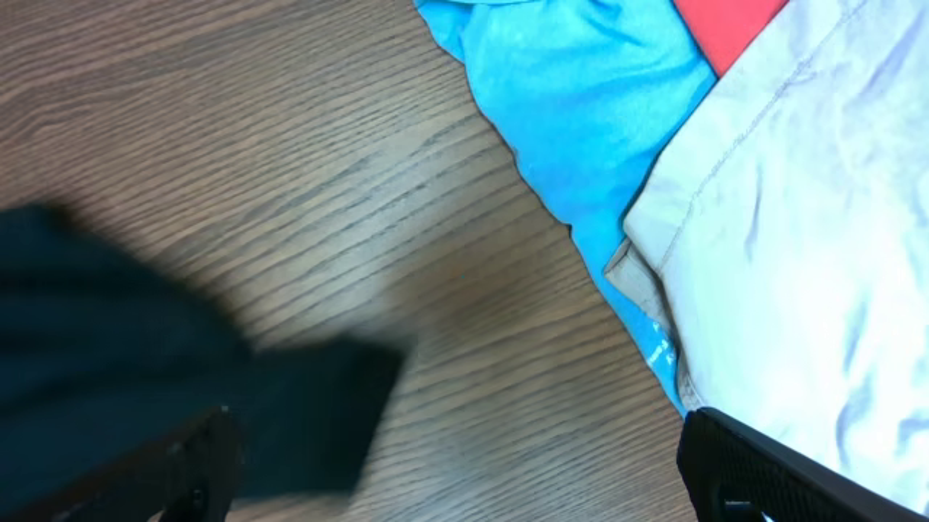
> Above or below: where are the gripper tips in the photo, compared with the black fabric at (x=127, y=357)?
Below.
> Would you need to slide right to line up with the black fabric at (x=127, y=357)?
No.
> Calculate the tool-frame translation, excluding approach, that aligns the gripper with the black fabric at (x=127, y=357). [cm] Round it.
Left 19 centimeters; down 9 centimeters.
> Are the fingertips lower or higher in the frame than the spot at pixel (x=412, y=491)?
Higher.
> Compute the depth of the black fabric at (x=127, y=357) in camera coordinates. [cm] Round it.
Approx. 26 centimeters.
